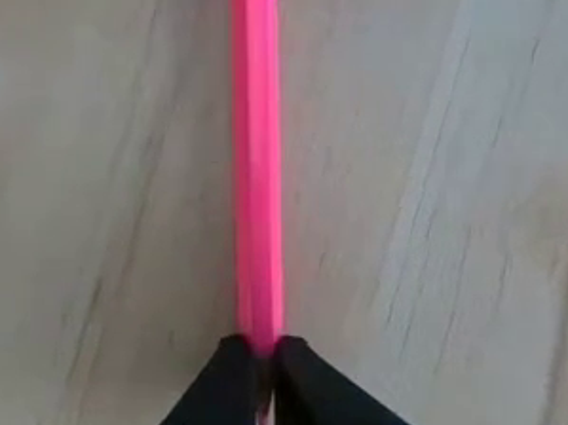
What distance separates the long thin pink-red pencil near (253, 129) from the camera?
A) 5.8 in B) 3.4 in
B)
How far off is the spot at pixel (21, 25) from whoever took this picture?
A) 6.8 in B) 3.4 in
B)
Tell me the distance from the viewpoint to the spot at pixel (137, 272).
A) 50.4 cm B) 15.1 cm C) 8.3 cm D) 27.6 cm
C)
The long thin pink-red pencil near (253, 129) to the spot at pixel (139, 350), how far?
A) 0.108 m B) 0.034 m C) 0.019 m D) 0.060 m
B)
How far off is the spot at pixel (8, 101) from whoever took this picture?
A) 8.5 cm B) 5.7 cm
A)
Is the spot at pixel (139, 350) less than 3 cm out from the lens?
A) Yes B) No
B)
